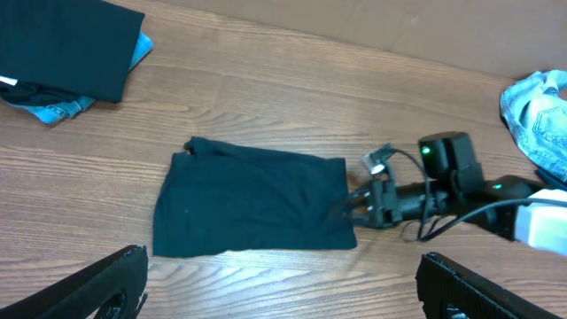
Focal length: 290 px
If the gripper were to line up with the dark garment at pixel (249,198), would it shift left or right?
left
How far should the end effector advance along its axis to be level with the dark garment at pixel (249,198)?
34.6 centimetres
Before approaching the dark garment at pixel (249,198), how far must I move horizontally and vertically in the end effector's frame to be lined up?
left by 6.1 centimetres and down by 20.6 centimetres
